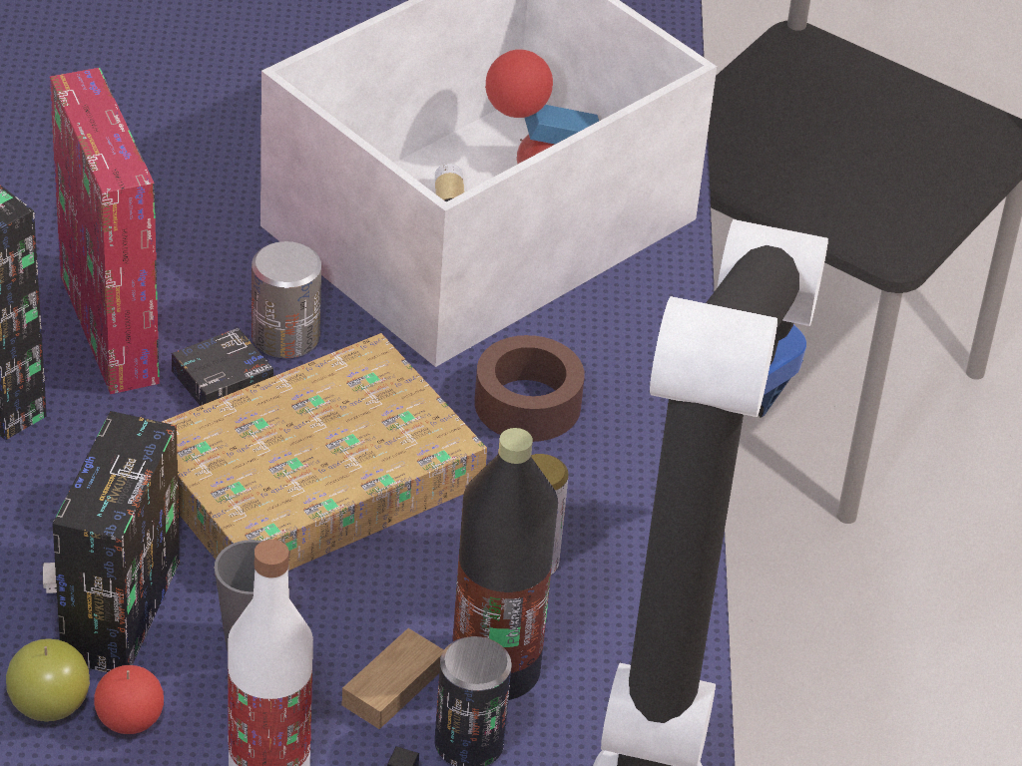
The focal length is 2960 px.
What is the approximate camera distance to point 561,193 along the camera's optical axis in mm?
3181

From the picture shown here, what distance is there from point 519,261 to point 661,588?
0.72 m

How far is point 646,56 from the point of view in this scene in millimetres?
3326

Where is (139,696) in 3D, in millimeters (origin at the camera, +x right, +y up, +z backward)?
(-347, -293, -2761)

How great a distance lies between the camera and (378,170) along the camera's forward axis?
310.9 centimetres

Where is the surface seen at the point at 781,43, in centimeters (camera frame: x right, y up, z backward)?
(38.4, 48.2, -419.5)

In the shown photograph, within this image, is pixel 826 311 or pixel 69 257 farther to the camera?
pixel 826 311

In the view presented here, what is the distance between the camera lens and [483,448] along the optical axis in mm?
3030

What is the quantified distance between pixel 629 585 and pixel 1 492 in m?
0.65

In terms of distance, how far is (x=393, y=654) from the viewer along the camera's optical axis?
2.86 m

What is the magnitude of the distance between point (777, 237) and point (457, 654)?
484 mm

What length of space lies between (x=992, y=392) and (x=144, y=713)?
1.94 metres

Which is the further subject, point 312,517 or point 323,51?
point 323,51

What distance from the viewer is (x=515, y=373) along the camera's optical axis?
3180 mm

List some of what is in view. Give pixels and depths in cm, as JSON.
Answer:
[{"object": "box", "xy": [321, 454], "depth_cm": 300.9}]

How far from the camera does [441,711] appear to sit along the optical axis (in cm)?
275.6

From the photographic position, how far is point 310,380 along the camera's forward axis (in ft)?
10.13

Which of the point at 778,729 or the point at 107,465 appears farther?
the point at 778,729
